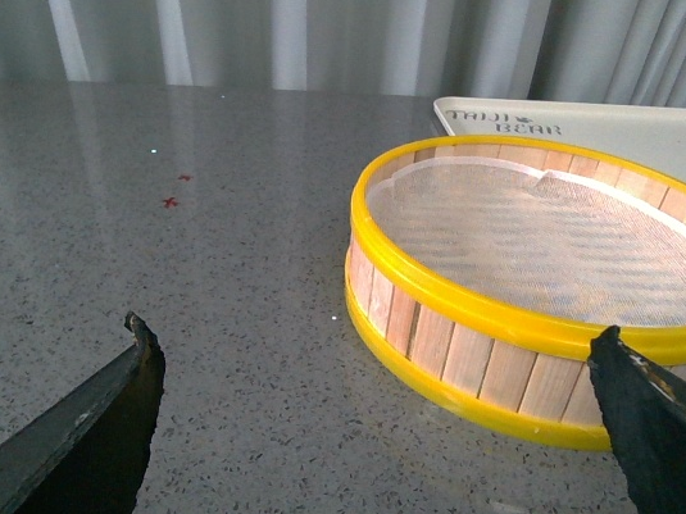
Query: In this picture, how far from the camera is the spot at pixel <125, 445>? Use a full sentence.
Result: Relative to the camera, the spot at pixel <125, 445> sits at a depth of 8.2 cm.
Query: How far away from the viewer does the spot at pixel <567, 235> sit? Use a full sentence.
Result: The range from the camera to the spot at pixel <567, 235> is 33.8 cm.
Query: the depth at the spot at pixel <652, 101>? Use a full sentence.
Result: The camera is separated from the spot at pixel <652, 101> by 71.7 cm.
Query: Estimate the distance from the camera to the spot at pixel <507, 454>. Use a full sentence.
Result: The spot at pixel <507, 454> sits 22.8 cm from the camera.
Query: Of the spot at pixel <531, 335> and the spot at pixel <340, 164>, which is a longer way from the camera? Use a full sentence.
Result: Of the spot at pixel <531, 335> and the spot at pixel <340, 164>, the more remote from the camera is the spot at pixel <340, 164>.
